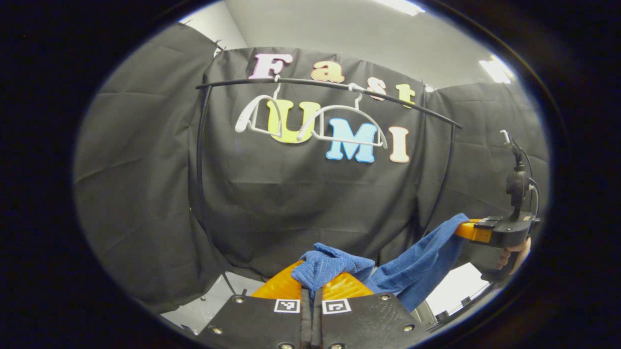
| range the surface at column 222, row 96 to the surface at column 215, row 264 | 1440 mm |
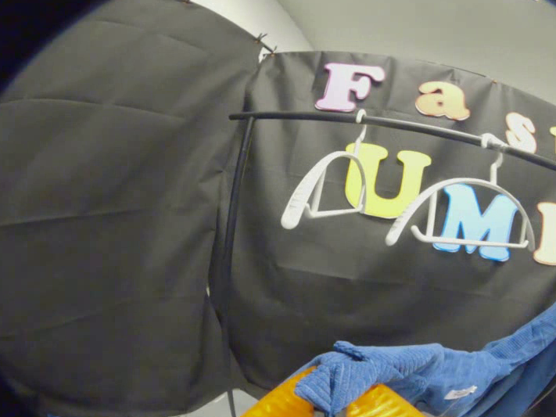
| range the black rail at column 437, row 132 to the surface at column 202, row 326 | 1189 mm |
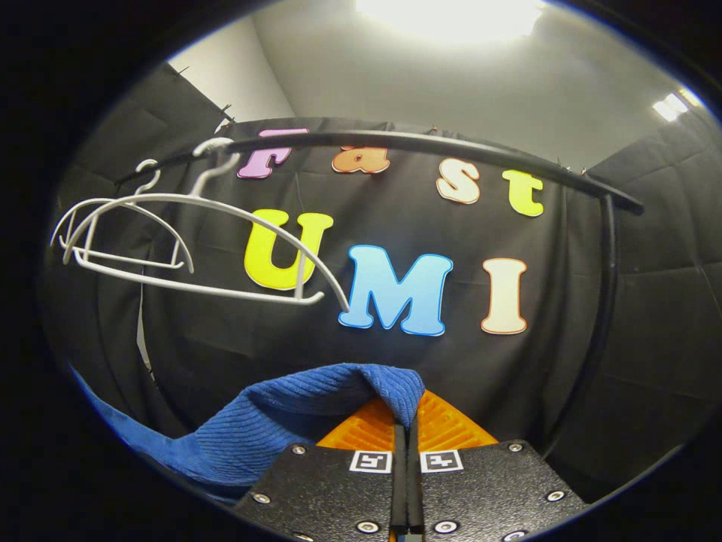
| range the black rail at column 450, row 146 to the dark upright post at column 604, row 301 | 744 mm |
